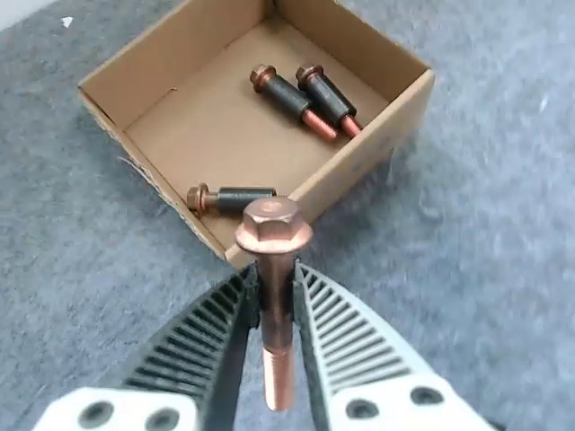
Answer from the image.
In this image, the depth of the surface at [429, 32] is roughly 0.292 m.
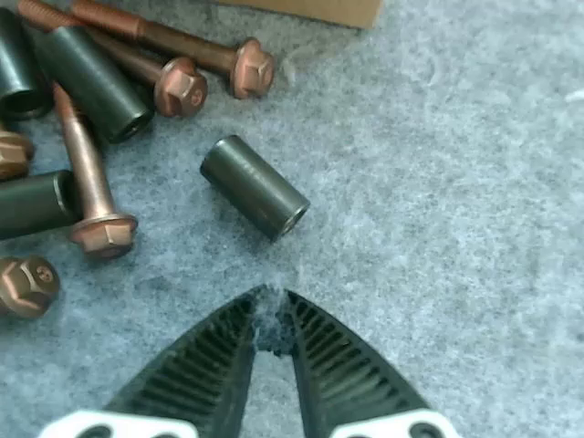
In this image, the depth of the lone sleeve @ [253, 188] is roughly 0.127 m.
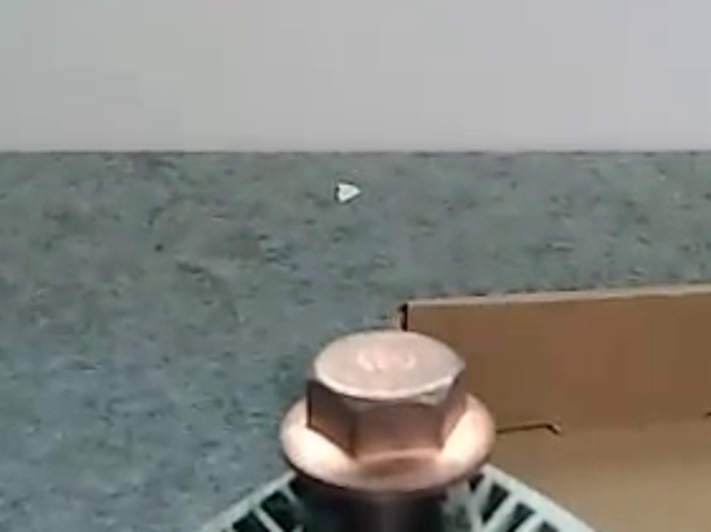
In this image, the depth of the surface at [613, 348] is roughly 0.329 m.
